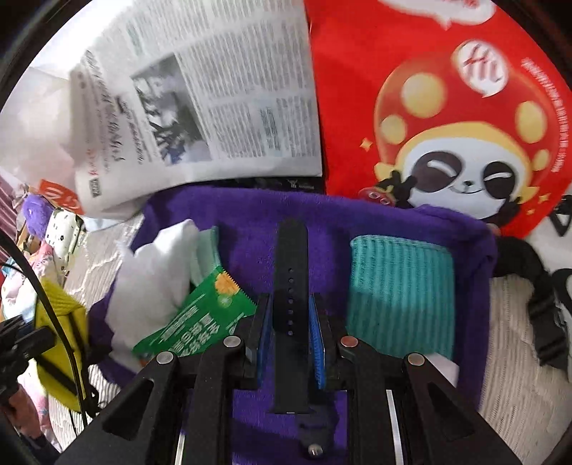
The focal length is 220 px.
Where in the image do you see a green packet, and how far from the camera (in cm)? Write 'N/A' for anything that's not in the picture.
<193, 322>, 15.5 centimeters

Is the surface at <437, 234> located more distant from the camera compared to the surface at <344, 188>?
No.

Point to a teal cloth. Write 'N/A' for anything that's not in the picture.
<400, 289>

Let me know the depth of the surface at <451, 185>.
I'd estimate 12.5 centimeters.

